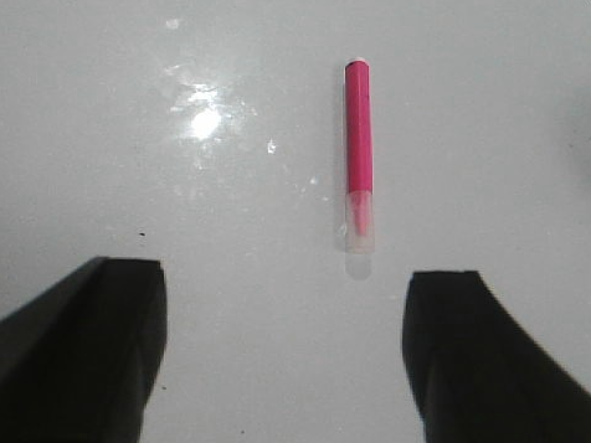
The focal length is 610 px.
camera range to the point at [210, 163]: 14.4 inches
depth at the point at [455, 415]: 3.3 inches
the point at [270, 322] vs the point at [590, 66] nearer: the point at [270, 322]
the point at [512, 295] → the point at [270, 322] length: 5.6 inches
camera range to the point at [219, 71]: 15.3 inches
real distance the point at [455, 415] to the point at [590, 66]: 16.6 inches
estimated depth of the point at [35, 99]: 14.3 inches
